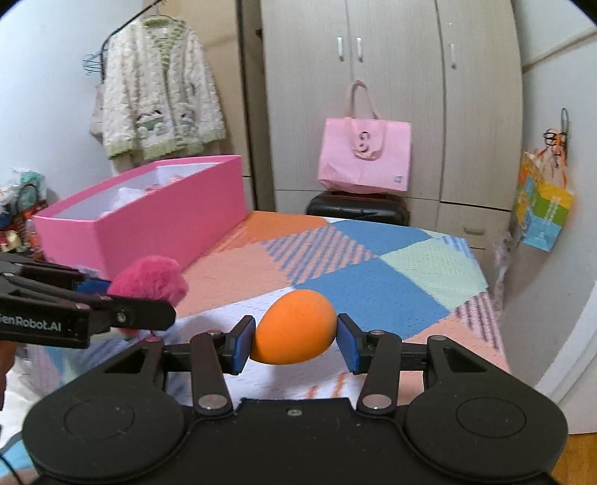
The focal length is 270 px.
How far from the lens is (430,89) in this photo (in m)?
0.793

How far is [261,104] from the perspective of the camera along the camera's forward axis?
4.009 ft

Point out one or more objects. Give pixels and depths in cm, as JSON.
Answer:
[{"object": "pink box", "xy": [157, 224], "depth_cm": 27.6}]

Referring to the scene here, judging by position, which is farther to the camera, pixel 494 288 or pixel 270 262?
pixel 494 288

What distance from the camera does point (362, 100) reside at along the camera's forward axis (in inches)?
35.37

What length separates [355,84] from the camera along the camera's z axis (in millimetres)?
870

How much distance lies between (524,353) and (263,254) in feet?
3.007

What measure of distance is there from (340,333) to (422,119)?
1.026 metres

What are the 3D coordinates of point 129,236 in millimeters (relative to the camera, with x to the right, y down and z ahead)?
(-164, -22, 241)

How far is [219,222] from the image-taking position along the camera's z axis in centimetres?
39.7

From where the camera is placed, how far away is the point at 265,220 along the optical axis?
0.466m

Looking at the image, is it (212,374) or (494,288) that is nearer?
(212,374)

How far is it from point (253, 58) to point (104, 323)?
142.1 cm

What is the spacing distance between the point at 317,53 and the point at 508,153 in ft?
2.768

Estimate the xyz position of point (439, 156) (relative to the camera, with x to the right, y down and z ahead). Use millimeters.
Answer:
(556, -394, 908)

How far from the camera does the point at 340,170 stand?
0.926m

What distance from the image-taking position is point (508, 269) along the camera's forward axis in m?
0.902

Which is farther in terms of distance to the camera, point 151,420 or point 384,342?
point 384,342
